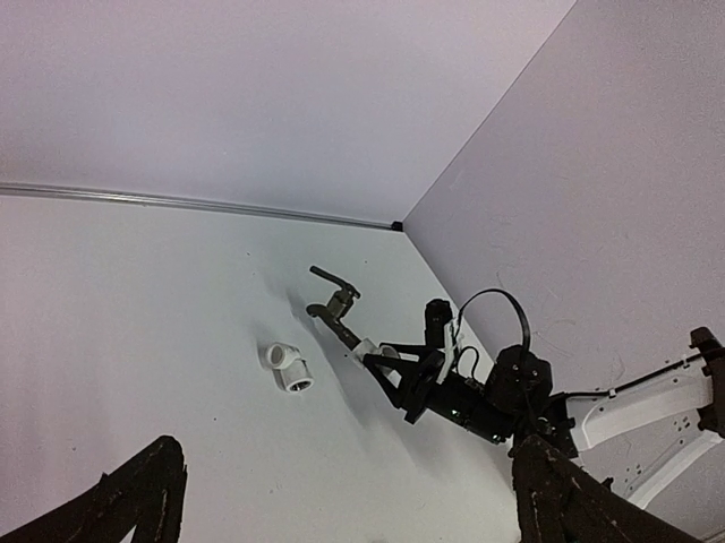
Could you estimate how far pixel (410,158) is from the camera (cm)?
Around 84.8 cm

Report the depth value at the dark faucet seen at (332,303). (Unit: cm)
Around 52.7 cm

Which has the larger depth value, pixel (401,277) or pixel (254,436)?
Pixel (401,277)

